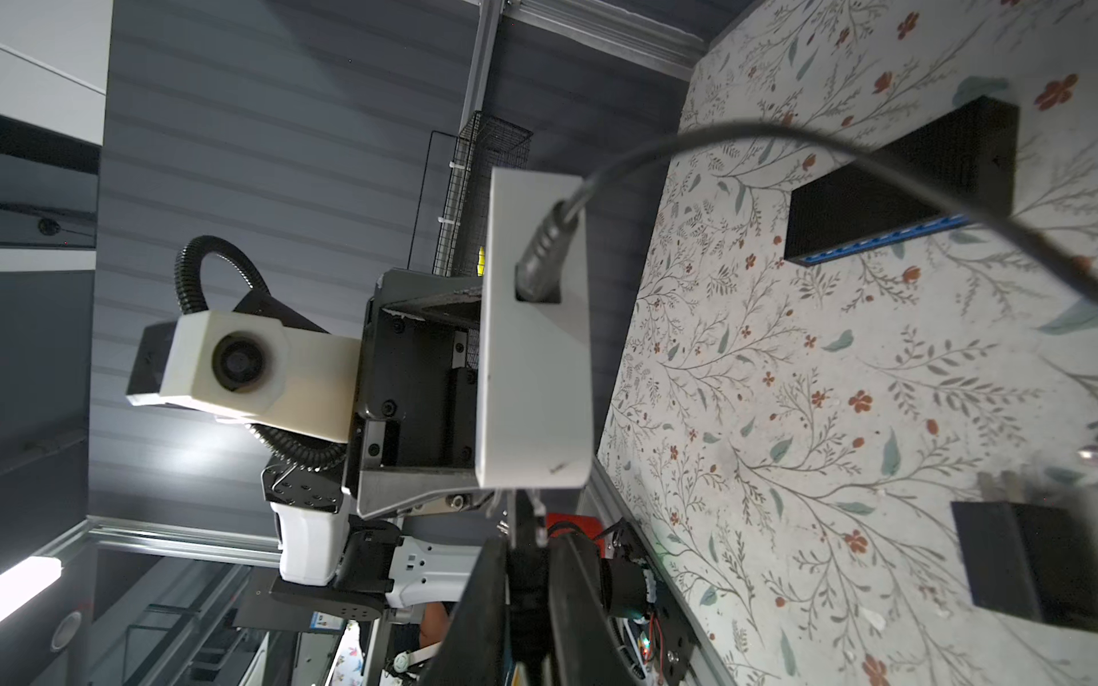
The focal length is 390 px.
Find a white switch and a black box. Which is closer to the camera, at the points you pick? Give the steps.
White switch: at (534, 386), depth ≈ 7.8 cm
Black box: at (891, 189), depth ≈ 27.8 cm
Depths: 7.8 < 27.8
Closer to the camera: white switch
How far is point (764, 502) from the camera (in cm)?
36.6
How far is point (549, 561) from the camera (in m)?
0.085
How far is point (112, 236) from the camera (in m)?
0.637
